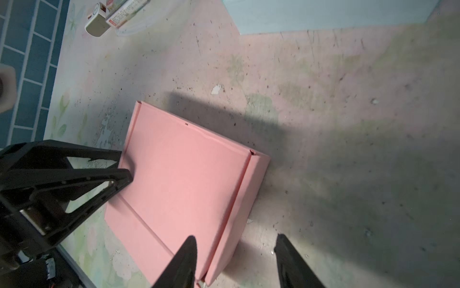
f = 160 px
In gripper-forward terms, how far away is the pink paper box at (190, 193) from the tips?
4.5 centimetres

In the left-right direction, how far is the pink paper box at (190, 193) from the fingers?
left 3.5 centimetres

